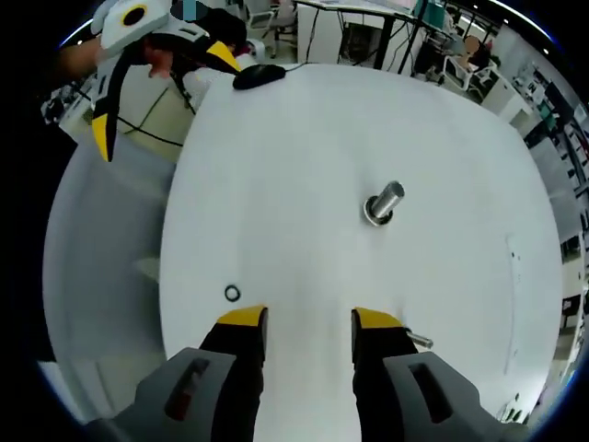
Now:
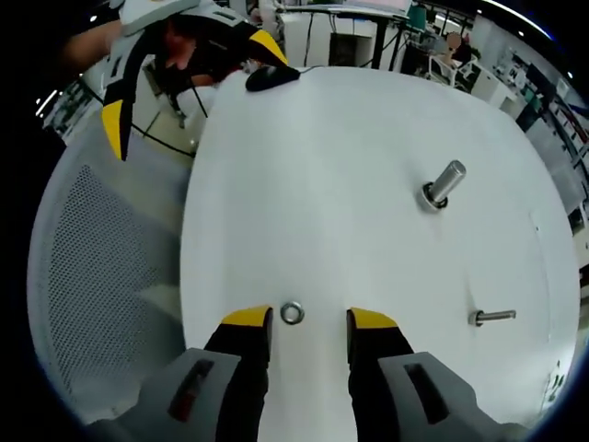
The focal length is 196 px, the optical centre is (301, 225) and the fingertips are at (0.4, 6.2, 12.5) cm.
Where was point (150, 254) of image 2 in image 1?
[136, 232]
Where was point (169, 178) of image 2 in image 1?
[157, 172]
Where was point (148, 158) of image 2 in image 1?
[135, 156]
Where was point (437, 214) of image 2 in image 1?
[380, 228]
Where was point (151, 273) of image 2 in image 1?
[135, 247]
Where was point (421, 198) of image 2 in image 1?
[363, 212]
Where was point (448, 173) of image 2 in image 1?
[385, 194]
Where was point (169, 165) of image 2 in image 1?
[157, 161]
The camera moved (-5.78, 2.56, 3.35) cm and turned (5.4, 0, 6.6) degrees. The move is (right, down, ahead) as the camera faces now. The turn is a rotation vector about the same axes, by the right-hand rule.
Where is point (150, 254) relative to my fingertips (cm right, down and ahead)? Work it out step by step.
Same point in image 1: (136, 232)
Lens distortion: too large to triangulate
Depth by eye ≈ 15.2 cm
Right of the camera ≈ -15.2 cm
Down from the camera ≈ 2.9 cm
Offset = (right, down, depth) - fingertips = (-15.2, 2.9, 15.2) - (0.4, 6.2, 12.5) = (-15.6, -3.3, 2.7) cm
Between the fingers? no
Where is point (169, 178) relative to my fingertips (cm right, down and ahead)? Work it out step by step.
Same point in image 1: (157, 172)
Lens distortion: large, but it mostly cancels out here
Corrected for the turn = (157, 172) rotated by (-5.4, 0, -6.6) degrees = (155, 208)
Shift in y = 208 - 178 = 30 px
Pixels from centre = 208 - 225 = -17 px
Depth = (focal length * move down - pixels from centre * move ahead) / shift = (196 * 2.56 - (-17) * 3.35) / 30 = (501.76 - (-56.95)) / 30 = 558.71 / 30 = 18.6 cm
Right of the camera ≈ -15.4 cm
Down from the camera ≈ -5.6 cm
Offset = (right, down, depth) - fingertips = (-15.4, -5.6, 18.6) - (0.4, 6.2, 12.5) = (-15.8, -11.8, 6.1) cm
Between the fingers? no
